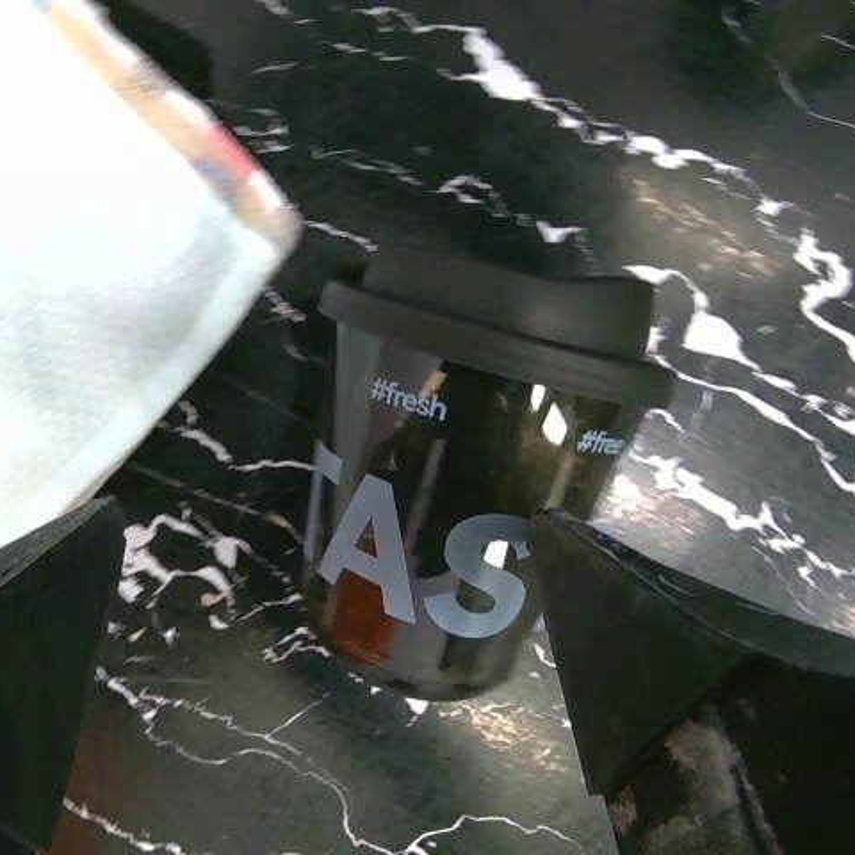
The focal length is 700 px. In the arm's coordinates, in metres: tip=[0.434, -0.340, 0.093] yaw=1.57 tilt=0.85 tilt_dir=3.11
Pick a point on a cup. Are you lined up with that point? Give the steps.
Cup: pixel (488, 392)
Going straight down, the gripper lands at: (328, 510)
Offset right in the image ≈ 0.033 m
Offset up in the image ≈ 0.028 m
Image right, in the arm's axes = (cos(yaw), sin(yaw)) = (cos(1.57), sin(1.57)) = (0.001, 1.000)
Image up, in the arm's axes = (-sin(yaw), cos(yaw)) = (-1.000, 0.001)
Move = offset right * image right + offset up * image up = 0.033 * (0.001, 1.000) + 0.028 * (-1.000, 0.001) = (-0.028, 0.033) m
Target = tip + move = (0.434, -0.340) + (-0.028, 0.033) = (0.406, -0.307) m
Distance to move = sqrt((-0.028)^2 + 0.033^2) = 0.043 m
Lined up (within 0.02 m)? 0.043 >= 0.02, so no
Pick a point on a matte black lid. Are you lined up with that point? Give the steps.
Matte black lid: pixel (560, 333)
Going straight down, the gripper lands at: (328, 510)
Offset right in the image ≈ 0.047 m
Offset up in the image ≈ 0.040 m
Image right, in the arm's axes = (cos(yaw), sin(yaw)) = (cos(1.57), sin(1.57)) = (0.001, 1.000)
Image up, in the arm's axes = (-sin(yaw), cos(yaw)) = (-1.000, 0.001)
Move = offset right * image right + offset up * image up = 0.047 * (0.001, 1.000) + 0.040 * (-1.000, 0.001) = (-0.040, 0.047) m
Target = tip + move = (0.434, -0.340) + (-0.040, 0.047) = (0.394, -0.293) m
Distance to move = sqrt((-0.040)^2 + 0.047^2) = 0.062 m
Lined up (within 0.02 m)? 0.062 >= 0.02, so no
